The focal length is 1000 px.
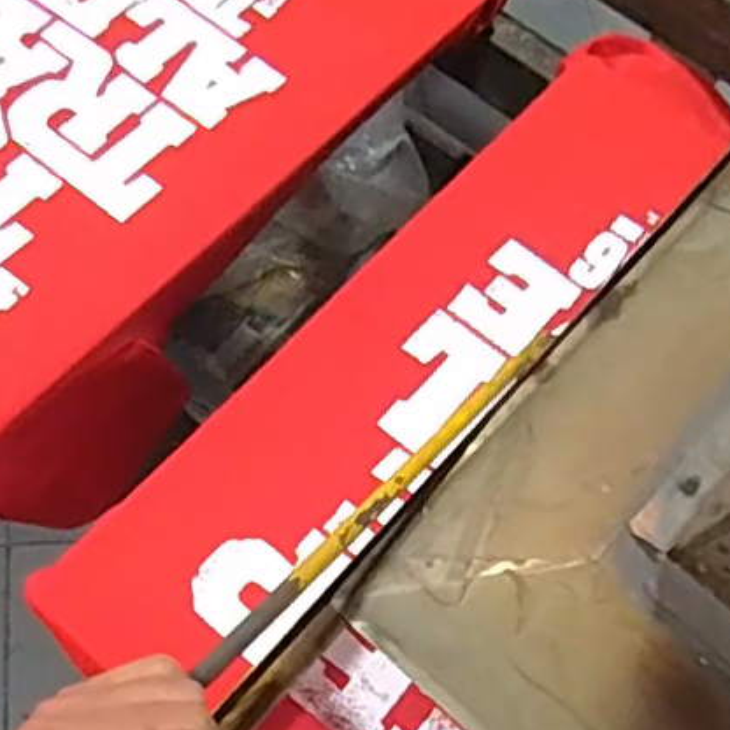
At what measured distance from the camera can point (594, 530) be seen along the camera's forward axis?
19.90 inches

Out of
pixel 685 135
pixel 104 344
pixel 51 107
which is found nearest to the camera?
pixel 104 344

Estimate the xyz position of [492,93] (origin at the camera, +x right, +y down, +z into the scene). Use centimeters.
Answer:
(10.3, -23.0, 93.1)

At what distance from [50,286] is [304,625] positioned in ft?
0.95

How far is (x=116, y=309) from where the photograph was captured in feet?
2.08

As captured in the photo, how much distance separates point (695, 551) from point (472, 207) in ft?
1.11

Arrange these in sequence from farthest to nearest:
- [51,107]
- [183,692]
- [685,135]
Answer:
[685,135]
[51,107]
[183,692]

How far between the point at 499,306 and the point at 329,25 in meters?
0.27

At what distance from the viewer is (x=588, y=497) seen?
1.715 feet

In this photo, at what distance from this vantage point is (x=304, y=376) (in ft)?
2.07

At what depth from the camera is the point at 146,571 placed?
552 millimetres

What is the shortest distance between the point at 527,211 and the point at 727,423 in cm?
25.9

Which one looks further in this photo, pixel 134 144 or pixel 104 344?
pixel 134 144

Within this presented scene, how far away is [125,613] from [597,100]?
538 millimetres

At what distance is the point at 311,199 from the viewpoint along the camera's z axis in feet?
4.39

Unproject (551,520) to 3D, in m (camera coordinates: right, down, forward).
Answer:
(0.091, 0.080, 0.516)

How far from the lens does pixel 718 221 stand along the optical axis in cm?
68.2

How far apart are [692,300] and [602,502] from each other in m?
0.17

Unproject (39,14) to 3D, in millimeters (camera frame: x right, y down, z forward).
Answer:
(-245, -259, 749)

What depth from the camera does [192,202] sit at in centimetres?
69.6

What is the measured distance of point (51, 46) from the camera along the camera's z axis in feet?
2.42

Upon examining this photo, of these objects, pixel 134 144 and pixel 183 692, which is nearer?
pixel 183 692
